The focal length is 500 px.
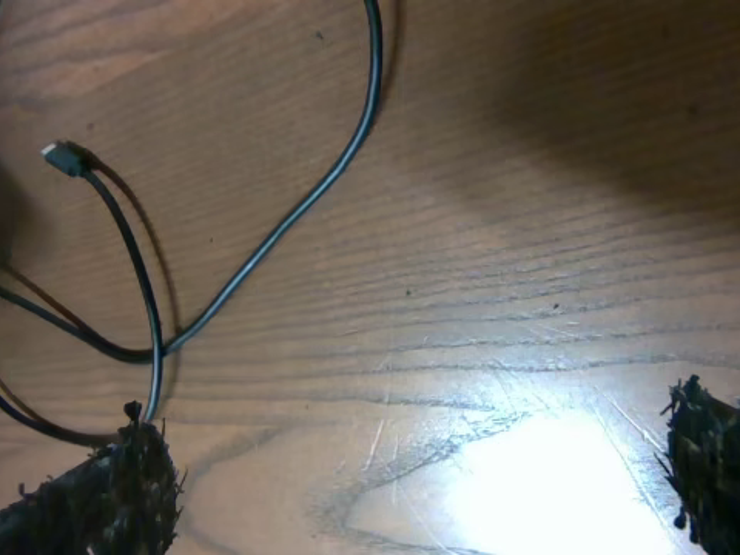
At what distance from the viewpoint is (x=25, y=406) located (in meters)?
0.314

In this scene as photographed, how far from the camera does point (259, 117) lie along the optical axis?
0.221 meters

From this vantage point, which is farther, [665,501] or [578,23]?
[578,23]

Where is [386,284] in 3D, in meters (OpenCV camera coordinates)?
(0.007, 0.003, 0.205)

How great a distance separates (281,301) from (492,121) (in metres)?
0.118

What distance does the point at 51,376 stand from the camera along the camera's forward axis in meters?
0.300

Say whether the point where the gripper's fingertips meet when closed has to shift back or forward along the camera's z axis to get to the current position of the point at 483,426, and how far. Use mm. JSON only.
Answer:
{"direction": "forward", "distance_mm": 100}

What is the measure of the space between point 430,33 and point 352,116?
0.143 ft

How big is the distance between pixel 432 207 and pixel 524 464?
10.6cm

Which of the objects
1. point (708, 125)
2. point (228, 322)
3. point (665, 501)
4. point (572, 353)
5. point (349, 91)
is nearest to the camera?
point (665, 501)

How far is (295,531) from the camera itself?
24.0 cm

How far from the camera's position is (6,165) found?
29.5cm

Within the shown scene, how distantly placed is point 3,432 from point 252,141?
25.8cm

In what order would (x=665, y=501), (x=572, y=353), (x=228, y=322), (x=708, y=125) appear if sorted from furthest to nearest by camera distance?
(x=228, y=322) > (x=572, y=353) > (x=708, y=125) > (x=665, y=501)

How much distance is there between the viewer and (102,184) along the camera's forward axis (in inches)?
10.39

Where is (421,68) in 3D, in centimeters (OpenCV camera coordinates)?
(2.0, -7.9, 18.8)

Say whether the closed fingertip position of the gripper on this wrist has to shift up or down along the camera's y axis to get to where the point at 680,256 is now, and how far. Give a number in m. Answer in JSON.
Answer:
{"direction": "up", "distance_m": 0.041}

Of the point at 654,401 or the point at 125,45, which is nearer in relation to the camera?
the point at 654,401

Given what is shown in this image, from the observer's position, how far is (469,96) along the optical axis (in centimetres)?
18.2

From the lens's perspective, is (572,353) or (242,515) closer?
(572,353)

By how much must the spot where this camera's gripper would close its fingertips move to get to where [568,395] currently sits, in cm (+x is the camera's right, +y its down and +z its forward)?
(6.7, 0.9, 8.5)

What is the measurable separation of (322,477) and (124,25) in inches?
9.25

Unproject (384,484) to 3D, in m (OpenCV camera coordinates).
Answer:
(0.007, 0.090, 0.216)

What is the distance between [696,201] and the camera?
0.155 metres

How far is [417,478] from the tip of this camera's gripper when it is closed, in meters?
0.126

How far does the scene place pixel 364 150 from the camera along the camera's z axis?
0.662ft

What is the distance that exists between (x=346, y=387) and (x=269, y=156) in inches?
4.17
